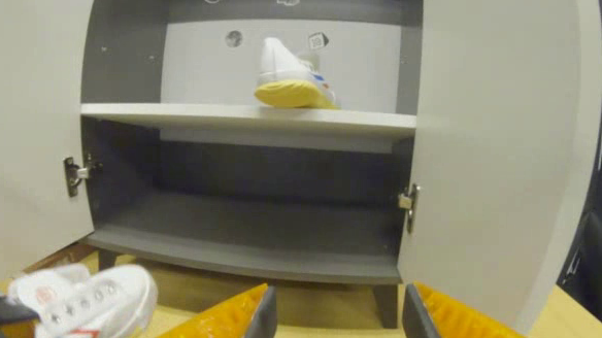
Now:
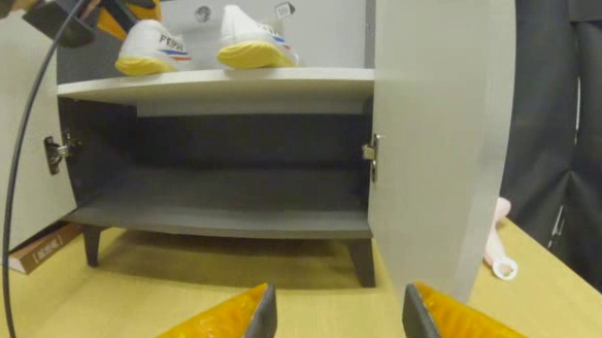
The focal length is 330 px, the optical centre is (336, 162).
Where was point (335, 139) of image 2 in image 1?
[366, 178]
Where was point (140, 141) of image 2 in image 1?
[162, 164]
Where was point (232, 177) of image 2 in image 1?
[256, 211]
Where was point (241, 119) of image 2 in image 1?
[268, 150]
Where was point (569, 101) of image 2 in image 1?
hidden
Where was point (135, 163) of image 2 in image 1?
[155, 186]
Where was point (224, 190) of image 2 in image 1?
[248, 224]
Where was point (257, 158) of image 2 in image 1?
[281, 191]
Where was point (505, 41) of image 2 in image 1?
[584, 127]
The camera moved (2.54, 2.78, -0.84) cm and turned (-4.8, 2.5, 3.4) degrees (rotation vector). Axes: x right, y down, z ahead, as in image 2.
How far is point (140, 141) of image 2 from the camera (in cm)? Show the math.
In image 1: (162, 164)
Lens distortion: too large to triangulate
Depth by eye ≈ 63.0 cm
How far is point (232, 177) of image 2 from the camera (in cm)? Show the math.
In image 1: (256, 211)
Lens distortion: too large to triangulate
Depth by eye ≈ 56.2 cm
